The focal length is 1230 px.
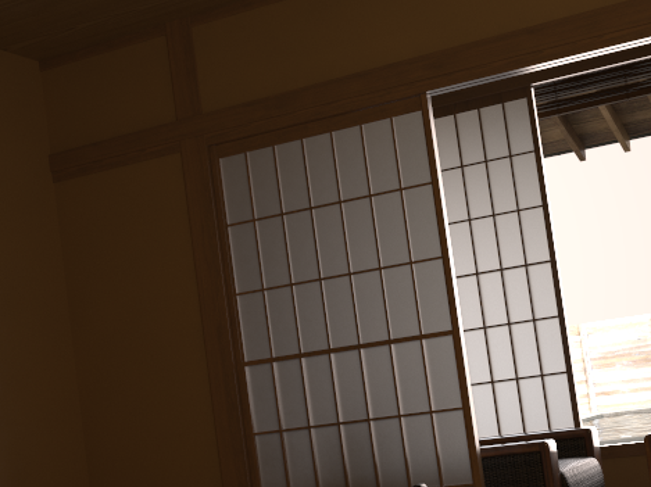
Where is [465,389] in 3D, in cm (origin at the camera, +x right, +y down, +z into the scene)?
(54, 56, 470)

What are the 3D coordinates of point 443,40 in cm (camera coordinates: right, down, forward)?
(46, -78, 482)

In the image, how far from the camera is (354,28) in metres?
4.98

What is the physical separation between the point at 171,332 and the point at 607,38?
7.05ft

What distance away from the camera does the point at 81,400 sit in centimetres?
544

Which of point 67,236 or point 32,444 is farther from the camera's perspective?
point 67,236

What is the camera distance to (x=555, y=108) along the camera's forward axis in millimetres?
6398

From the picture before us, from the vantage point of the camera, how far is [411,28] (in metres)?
4.88

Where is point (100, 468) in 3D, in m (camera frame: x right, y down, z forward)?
(-0.99, 0.99, 5.37)

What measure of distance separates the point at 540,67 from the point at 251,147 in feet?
4.09

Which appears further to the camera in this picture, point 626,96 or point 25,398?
point 626,96

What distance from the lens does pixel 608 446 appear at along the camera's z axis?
6.10 m

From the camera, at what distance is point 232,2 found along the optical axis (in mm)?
5210

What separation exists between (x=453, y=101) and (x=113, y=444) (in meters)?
2.58

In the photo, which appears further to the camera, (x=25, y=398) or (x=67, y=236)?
(x=67, y=236)

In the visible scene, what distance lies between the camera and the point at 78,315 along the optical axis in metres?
5.47

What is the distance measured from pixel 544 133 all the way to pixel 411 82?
10.5 feet

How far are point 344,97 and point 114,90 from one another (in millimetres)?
1129

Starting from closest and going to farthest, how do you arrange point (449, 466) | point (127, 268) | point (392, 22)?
point (392, 22), point (127, 268), point (449, 466)

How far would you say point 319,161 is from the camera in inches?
351

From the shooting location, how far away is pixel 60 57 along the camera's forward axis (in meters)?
5.59

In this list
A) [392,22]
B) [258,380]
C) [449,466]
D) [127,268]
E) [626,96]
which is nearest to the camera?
[392,22]

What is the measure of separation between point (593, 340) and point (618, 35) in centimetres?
809
